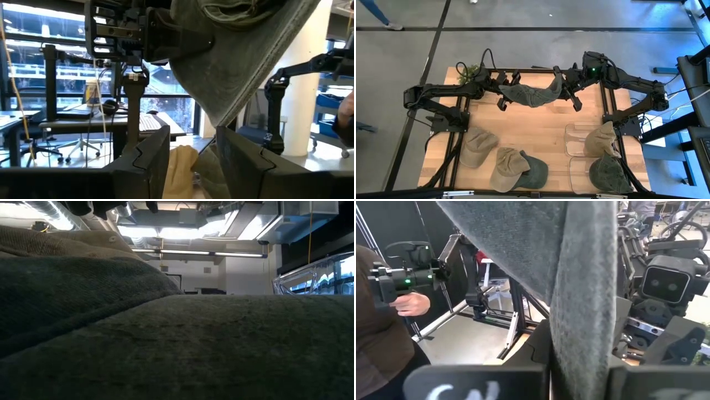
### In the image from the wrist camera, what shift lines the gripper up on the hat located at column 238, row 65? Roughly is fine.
right 4 centimeters, up 3 centimeters

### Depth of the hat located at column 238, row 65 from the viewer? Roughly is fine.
approximately 15 centimeters

